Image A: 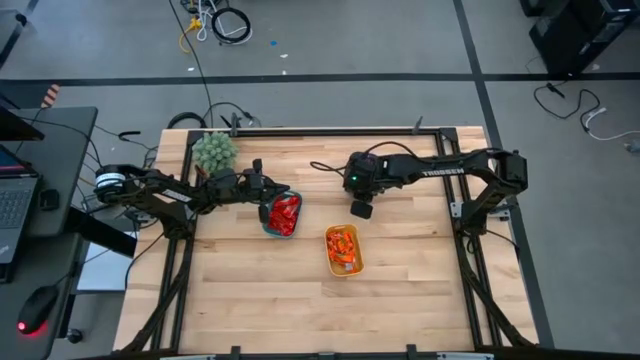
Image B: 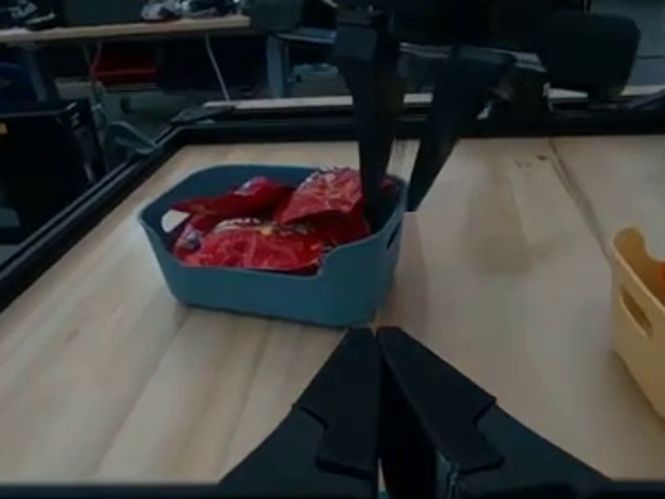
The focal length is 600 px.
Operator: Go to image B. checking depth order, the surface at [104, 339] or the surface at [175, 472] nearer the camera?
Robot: the surface at [175, 472]
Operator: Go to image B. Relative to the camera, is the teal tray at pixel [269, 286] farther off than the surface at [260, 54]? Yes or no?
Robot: no
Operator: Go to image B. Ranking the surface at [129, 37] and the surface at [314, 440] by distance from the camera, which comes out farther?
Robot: the surface at [129, 37]
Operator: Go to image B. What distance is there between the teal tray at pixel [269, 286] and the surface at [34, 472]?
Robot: 0.145 metres
